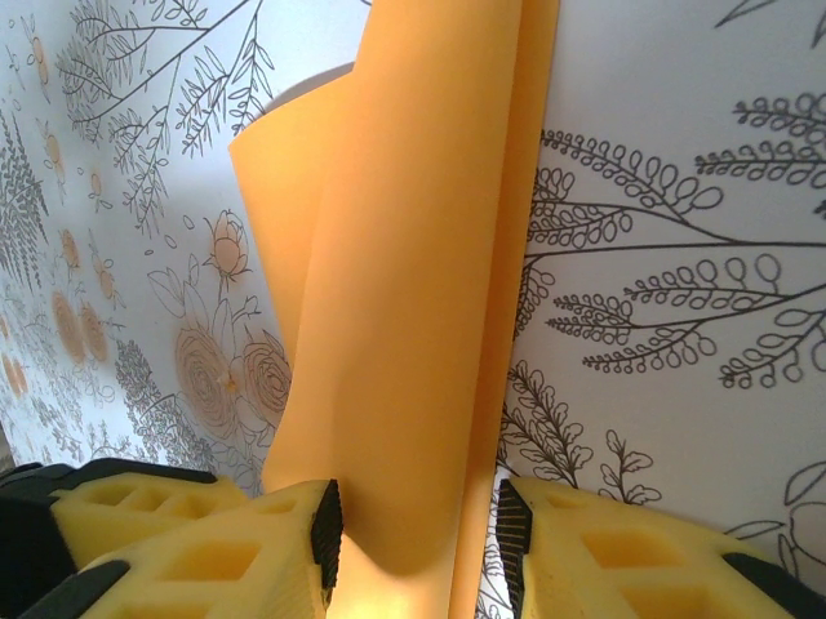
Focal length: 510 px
(1) What advance is still needed to bring the fingertips level with the paper at x=402, y=258?
Solution: 6 mm
(2) Which direction and how far sideways to align the fingertips with the paper at x=402, y=258?
Solution: 3 mm left
